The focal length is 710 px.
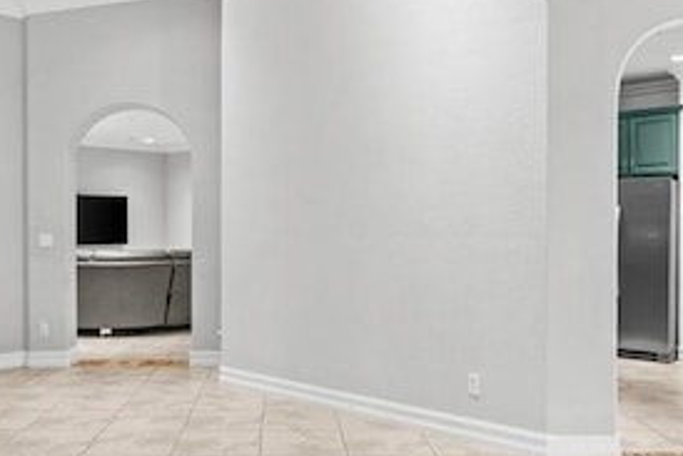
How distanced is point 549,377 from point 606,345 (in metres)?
0.34

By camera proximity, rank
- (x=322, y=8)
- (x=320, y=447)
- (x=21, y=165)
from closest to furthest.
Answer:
(x=320, y=447), (x=322, y=8), (x=21, y=165)

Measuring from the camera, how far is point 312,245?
4743 millimetres

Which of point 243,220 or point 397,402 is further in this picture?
point 243,220

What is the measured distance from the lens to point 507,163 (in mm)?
3774

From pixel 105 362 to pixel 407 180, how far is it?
12.2ft

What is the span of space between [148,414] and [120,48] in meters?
3.46

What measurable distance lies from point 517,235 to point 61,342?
14.6ft

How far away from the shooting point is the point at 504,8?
3.79 meters

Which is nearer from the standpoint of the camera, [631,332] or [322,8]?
[322,8]

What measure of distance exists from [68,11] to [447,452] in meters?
5.11

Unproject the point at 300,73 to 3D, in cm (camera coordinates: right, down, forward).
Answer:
(-30, -105, 483)

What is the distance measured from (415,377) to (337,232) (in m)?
1.04

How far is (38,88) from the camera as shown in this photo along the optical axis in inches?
249

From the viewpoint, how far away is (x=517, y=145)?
147 inches

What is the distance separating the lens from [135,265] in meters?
8.00

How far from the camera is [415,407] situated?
165 inches

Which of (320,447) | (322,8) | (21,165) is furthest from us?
(21,165)

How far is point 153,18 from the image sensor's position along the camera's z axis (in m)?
6.32

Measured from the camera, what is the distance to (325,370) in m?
4.68

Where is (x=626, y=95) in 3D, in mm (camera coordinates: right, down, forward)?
(2903, -1352, 7561)

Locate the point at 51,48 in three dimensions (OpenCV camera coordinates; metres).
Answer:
(-2.68, -1.64, 6.34)
